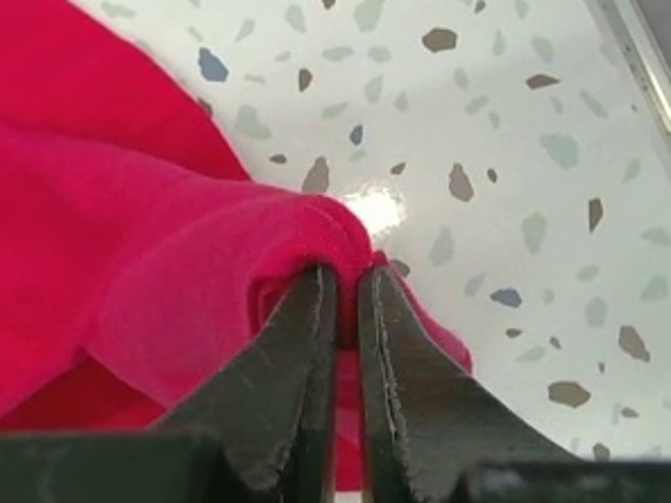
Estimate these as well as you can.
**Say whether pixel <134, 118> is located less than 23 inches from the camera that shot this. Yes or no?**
yes

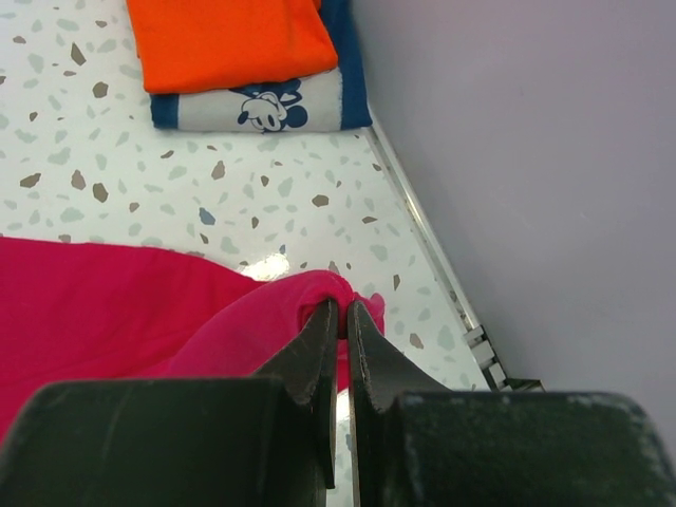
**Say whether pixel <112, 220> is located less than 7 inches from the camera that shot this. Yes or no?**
no

